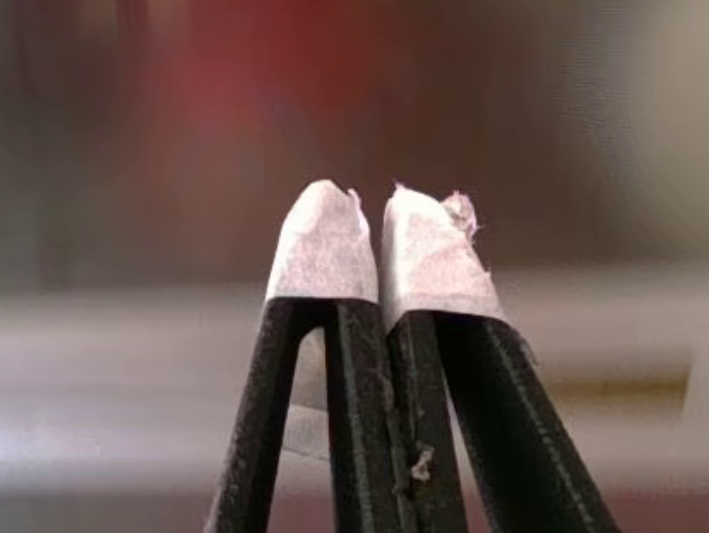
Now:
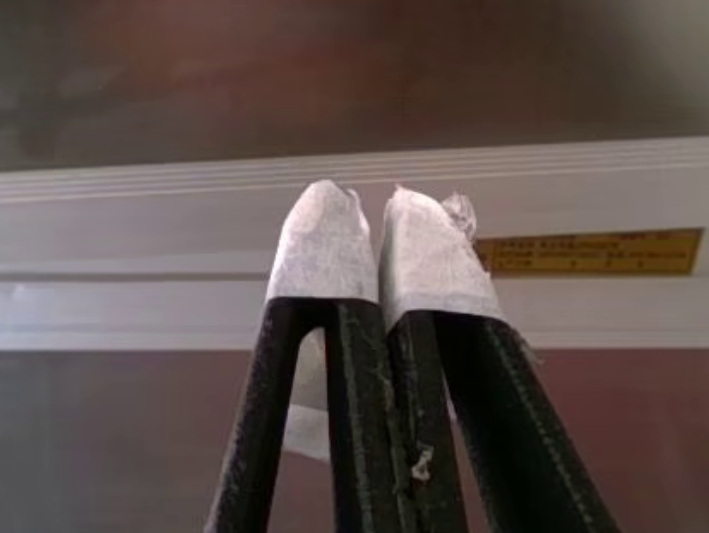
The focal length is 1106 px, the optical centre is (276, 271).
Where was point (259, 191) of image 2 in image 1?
hidden
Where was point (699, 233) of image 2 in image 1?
[687, 371]
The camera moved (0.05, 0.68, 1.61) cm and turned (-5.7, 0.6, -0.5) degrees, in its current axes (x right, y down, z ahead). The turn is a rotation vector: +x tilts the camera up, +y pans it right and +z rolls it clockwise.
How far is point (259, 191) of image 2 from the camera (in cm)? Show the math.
In image 1: hidden, so can't triangulate
Depth ≈ 36.5 cm
